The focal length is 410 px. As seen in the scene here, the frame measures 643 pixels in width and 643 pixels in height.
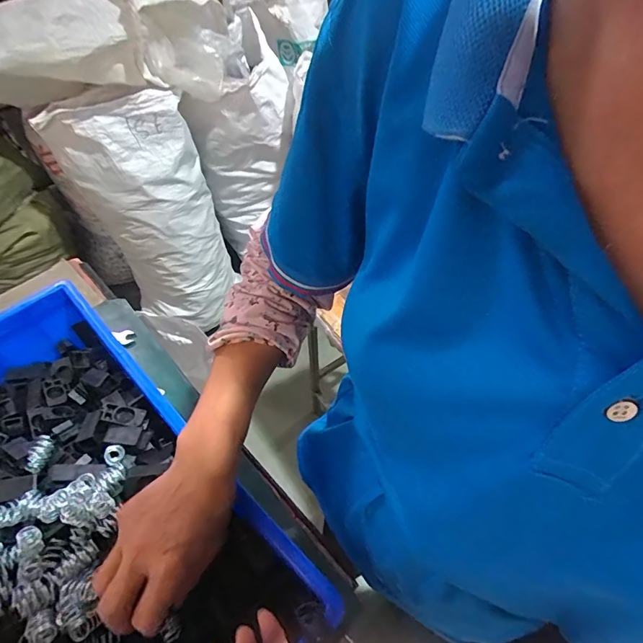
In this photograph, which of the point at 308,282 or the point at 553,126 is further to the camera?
the point at 308,282

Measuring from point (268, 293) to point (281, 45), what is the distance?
5.331 ft

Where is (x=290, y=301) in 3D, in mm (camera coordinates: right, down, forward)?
(-28, -17, 360)

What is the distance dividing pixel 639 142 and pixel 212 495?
1.050 feet

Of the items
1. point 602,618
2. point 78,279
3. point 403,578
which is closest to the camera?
point 602,618

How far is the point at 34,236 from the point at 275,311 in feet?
3.647

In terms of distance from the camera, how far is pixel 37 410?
1.447 ft

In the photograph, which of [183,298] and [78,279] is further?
[183,298]

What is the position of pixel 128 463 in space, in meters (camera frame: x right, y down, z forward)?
(-0.196, 0.144, 0.417)

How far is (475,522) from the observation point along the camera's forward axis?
0.732ft

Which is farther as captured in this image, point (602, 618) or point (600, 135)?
point (602, 618)

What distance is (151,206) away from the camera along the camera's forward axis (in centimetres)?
109.8

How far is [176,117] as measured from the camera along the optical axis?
41.44 inches

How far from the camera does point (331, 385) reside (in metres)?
1.401

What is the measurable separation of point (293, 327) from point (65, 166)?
83.8 cm

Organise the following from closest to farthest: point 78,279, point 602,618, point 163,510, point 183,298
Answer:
point 602,618 < point 163,510 < point 78,279 < point 183,298

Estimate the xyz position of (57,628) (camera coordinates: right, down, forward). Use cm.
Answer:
(-19.1, 22.2, 29.6)

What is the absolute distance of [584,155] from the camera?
13.2cm

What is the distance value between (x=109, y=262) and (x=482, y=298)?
60.13 inches

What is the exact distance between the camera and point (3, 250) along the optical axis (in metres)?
1.120

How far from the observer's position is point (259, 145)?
1303 millimetres

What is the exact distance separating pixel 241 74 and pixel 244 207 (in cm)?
45.2

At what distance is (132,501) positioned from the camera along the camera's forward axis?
0.317 meters
